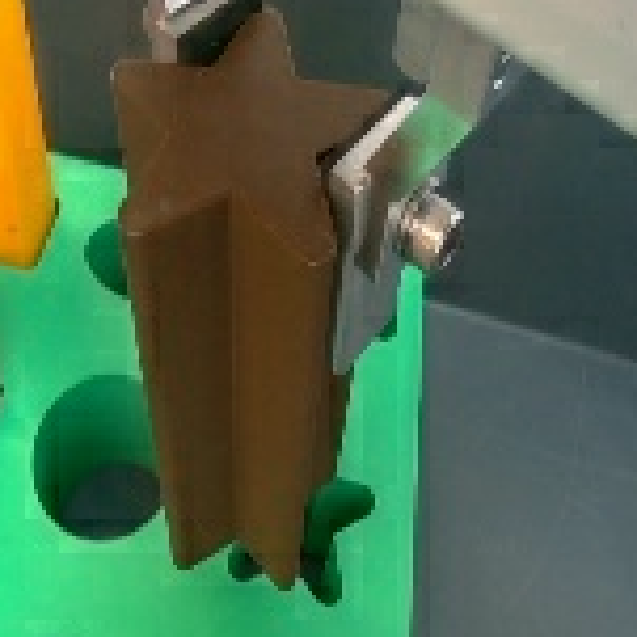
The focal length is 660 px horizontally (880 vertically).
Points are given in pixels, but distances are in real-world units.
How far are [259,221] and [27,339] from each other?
0.547 feet

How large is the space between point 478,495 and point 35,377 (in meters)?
0.196

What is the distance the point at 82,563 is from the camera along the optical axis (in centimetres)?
20.7

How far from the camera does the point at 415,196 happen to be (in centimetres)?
11.7

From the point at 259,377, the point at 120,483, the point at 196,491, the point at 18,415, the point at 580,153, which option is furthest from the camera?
the point at 580,153

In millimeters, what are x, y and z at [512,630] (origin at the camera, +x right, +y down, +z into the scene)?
(80, 97, 275)

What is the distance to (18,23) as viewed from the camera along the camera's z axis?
0.227m

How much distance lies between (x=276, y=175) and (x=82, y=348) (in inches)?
6.09

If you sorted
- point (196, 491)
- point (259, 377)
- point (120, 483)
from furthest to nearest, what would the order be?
point (120, 483) → point (196, 491) → point (259, 377)

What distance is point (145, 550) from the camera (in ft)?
0.698

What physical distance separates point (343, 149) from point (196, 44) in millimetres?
44

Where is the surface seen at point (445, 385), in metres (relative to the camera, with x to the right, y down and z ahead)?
(0.062, 0.026, 0.333)

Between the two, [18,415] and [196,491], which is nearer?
[196,491]

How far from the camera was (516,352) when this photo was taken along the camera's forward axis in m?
0.350

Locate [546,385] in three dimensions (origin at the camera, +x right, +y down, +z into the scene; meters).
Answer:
(0.114, 0.026, 0.343)

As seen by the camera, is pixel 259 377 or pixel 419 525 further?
pixel 419 525

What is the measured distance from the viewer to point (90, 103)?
33.5cm

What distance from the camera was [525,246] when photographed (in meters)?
0.341

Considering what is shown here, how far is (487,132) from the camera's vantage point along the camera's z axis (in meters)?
0.320

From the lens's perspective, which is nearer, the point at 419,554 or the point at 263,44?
the point at 263,44

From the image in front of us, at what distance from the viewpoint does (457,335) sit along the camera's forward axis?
1.149 feet

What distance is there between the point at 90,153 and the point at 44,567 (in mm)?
198

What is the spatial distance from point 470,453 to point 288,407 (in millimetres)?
199
